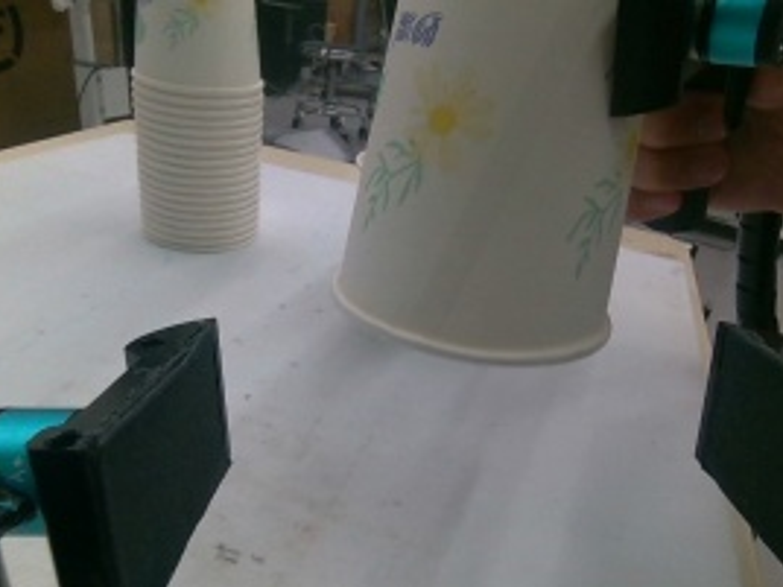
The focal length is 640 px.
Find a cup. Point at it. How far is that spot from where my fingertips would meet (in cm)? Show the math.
Where the fingertips would meet: pixel (460, 391), depth ~ 11.4 cm
Cup: pixel (489, 191), depth ~ 12.0 cm
Ahead = object depth - fingertip depth = 12.0 - 11.4 = 0.6 cm
Right of the fingertips ~ 0.6 cm
Down from the fingertips ~ -3.7 cm
Distance = sqrt(ahead**2 + right**2 + down**2) = sqrt(0.6**2 + 0.6**2 + (-3.7)**2) = 3.8 cm
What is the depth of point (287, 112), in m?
3.31
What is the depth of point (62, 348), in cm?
28.1
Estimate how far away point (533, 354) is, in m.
0.13
